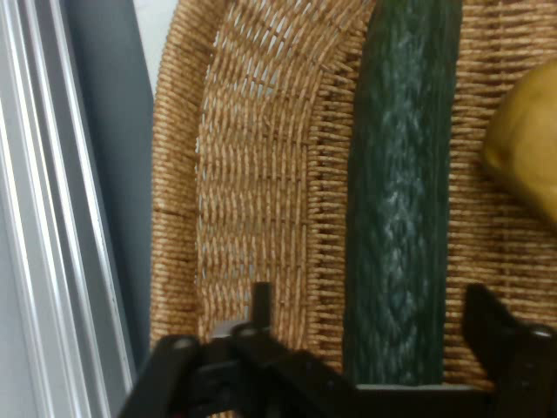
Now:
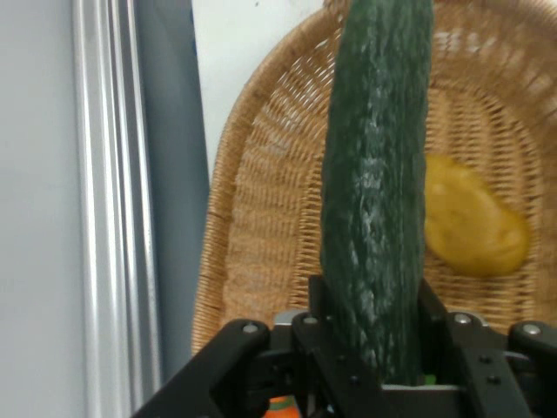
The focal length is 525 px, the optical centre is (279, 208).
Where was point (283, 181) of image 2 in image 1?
[275, 139]
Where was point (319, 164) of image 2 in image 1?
[331, 105]
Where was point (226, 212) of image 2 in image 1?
[186, 204]
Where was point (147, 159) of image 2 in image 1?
[84, 125]
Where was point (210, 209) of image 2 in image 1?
[156, 203]
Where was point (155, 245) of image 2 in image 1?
[109, 238]
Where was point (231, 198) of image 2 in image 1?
[191, 179]
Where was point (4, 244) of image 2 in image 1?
out of view
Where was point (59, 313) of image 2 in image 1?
out of view
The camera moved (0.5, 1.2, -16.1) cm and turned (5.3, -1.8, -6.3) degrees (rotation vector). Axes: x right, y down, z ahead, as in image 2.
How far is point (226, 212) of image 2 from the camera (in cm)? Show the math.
In image 1: (186, 204)
Lens distortion: small
With the camera's turn undone = (186, 204) rotated by (-5.3, 1.8, 6.3) degrees = (201, 243)
Shift in y = 243 - 212 = 31 px
Pixels from centre = 243 - 208 = 35 px
Depth = (focal length * move down - pixels from centre * move ahead) / shift = (525 * 1.2 - 35 * (-16.1)) / 31 = (630 - (-563.5)) / 31 = 1193.5 / 31 = 38.5 cm
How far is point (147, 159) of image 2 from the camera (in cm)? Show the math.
In image 1: (84, 125)
Lens distortion: small
With the camera's turn undone = (84, 125) rotated by (-5.3, 1.8, 6.3) degrees = (112, 155)
Shift in x = 112 - 147 = -35 px
Pixels from centre = 112 - 279 = -167 px
Depth = (focal length * move right - pixels from centre * move ahead) / shift = (525 * 0.5 - (-167) * (-16.1)) / (-35) = (262.5 - 2688.7) / (-35) = -2426.2 / (-35) = 69.3 cm
